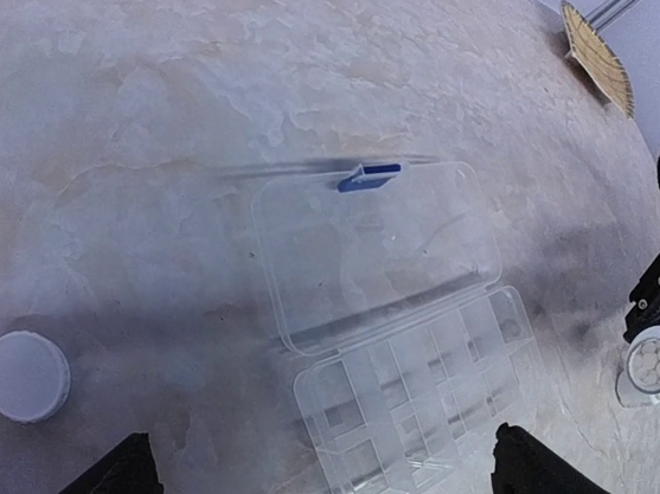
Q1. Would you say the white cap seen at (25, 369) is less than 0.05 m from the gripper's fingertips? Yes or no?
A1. No

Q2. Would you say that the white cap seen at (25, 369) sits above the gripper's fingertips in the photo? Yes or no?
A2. Yes

